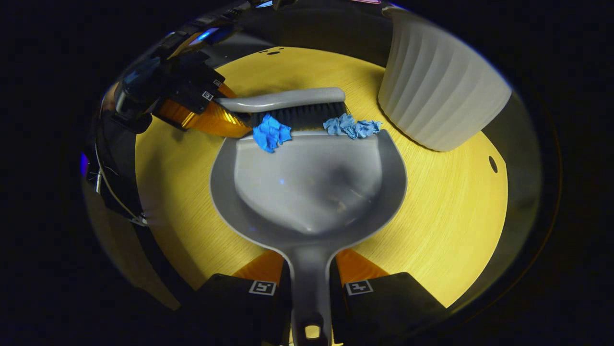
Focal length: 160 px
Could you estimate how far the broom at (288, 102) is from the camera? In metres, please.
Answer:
0.151 metres
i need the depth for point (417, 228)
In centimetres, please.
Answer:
13.6 centimetres
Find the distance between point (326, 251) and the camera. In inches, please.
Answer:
4.1 inches
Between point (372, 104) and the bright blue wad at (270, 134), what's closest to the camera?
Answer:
The bright blue wad at (270, 134)
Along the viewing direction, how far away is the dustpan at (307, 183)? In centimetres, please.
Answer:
16.9 centimetres
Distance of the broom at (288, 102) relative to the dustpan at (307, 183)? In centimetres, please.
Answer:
10.6 centimetres
